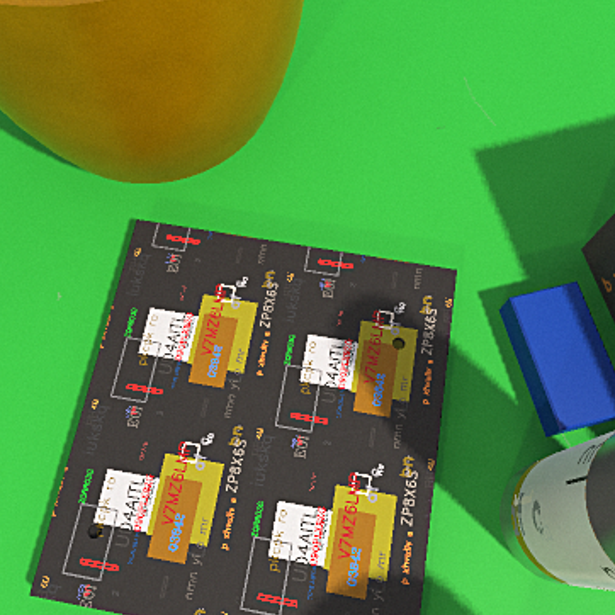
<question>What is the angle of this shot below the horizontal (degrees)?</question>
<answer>70</answer>
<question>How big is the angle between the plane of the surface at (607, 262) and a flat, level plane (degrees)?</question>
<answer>90</answer>
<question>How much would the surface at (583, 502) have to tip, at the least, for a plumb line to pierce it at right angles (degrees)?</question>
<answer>89</answer>
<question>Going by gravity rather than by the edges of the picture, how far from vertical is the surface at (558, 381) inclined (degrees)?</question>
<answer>90</answer>
